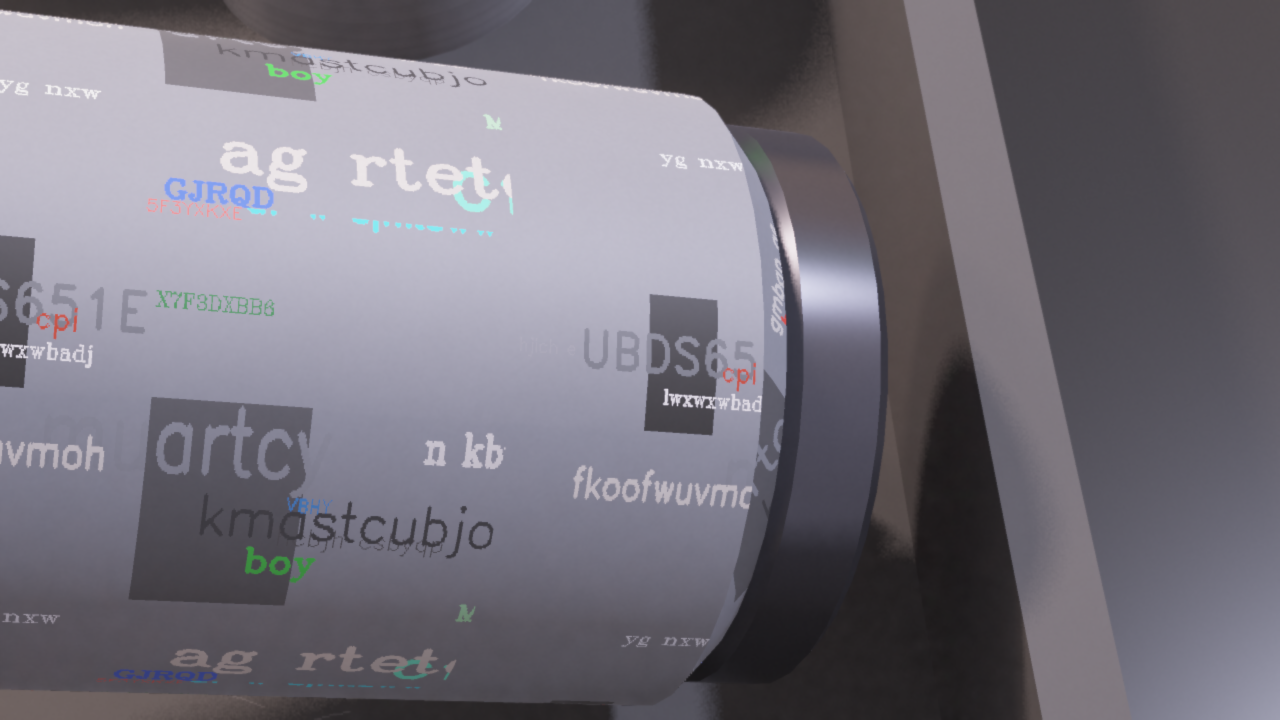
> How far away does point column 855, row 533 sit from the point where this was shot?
around 0.272 metres
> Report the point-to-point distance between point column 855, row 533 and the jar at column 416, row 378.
around 0.064 metres
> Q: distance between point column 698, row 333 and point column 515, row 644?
around 0.047 metres
